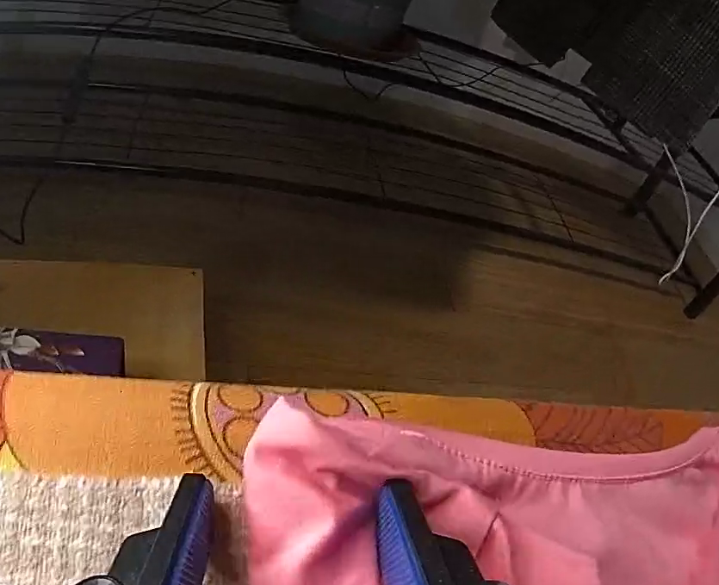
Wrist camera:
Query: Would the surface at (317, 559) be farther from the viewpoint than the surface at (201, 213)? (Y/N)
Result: N
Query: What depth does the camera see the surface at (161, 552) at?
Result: 3.2 inches
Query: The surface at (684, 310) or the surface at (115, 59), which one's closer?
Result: the surface at (115, 59)
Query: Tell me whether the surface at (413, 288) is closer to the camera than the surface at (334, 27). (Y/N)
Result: N
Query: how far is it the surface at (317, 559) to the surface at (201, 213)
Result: 22.7 inches
